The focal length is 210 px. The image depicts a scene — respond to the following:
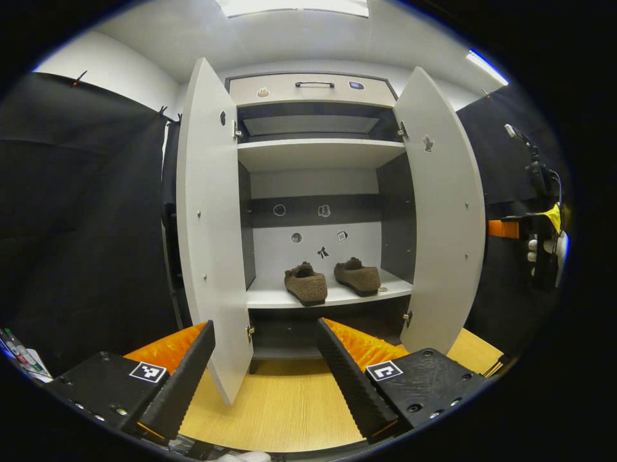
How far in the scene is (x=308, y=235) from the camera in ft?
2.439

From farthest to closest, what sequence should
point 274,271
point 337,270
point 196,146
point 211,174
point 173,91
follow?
point 173,91 > point 274,271 > point 337,270 > point 211,174 > point 196,146

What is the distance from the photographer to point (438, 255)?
0.391 metres

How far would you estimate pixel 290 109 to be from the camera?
496 millimetres

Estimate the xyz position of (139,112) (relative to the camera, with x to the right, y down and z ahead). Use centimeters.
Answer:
(-75.4, -65.9, 55.7)

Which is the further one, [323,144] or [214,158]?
[323,144]

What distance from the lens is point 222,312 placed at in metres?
0.303

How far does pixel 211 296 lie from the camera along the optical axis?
27.1cm

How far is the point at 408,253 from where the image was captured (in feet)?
1.809

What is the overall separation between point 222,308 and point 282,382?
15.60 inches

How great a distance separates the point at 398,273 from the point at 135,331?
1098 mm

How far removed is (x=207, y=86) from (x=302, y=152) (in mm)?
332

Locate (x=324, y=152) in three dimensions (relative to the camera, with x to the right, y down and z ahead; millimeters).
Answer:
(54, -253, 548)

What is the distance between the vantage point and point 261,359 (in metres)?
0.444

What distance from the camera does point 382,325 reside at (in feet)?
1.940

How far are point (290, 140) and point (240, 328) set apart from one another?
0.520m

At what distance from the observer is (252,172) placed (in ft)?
2.317

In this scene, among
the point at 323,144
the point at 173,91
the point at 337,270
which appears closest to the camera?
the point at 323,144

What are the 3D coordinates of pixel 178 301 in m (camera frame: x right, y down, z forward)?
(-0.679, 0.440, 0.876)

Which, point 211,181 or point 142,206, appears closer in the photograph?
point 211,181

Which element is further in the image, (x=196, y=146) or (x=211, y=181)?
(x=211, y=181)

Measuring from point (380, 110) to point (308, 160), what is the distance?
1.014 ft

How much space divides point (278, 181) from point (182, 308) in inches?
35.56
